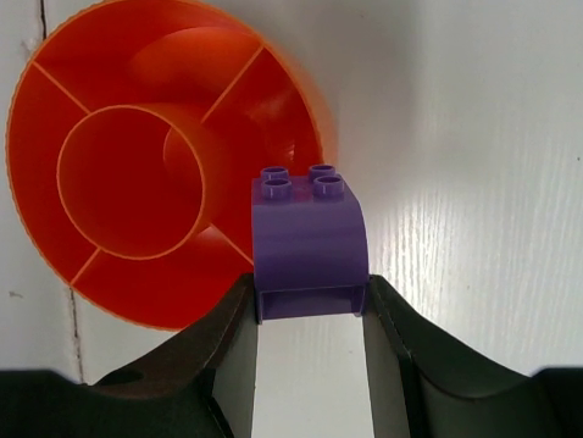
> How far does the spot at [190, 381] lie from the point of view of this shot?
~0.071m.
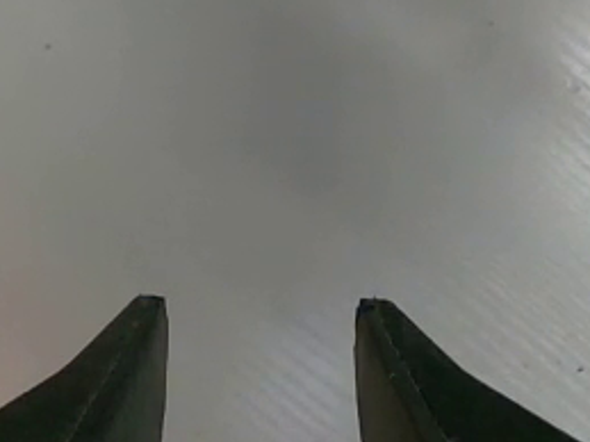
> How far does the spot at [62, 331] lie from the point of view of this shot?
~0.314m.
